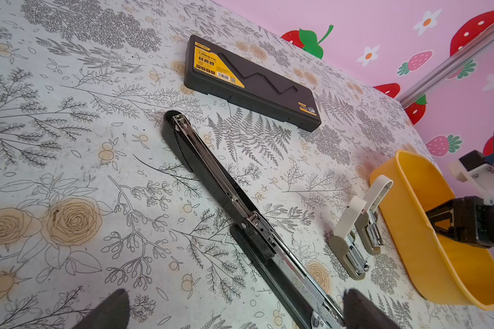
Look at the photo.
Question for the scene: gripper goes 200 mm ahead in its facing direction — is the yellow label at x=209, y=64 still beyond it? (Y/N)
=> Y
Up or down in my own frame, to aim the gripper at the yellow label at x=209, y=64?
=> It's up in the gripper's frame.
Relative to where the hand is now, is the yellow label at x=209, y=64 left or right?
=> Hmm, left.
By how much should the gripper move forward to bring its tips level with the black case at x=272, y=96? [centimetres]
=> Close to 31.7 cm.
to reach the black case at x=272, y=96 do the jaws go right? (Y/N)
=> Y
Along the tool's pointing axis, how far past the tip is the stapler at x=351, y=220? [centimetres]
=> Roughly 15.6 cm ahead of the tips.
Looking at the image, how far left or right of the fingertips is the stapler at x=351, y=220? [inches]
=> Just about 5.6 in to the right.
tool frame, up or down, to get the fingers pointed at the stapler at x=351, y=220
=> In the gripper's frame, the vertical direction toward the stapler at x=351, y=220 is down.
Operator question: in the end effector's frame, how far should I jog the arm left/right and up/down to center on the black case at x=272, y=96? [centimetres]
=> Shift 6.0 cm to the right and 3.2 cm up.
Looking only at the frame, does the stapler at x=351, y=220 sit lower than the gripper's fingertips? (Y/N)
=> N.
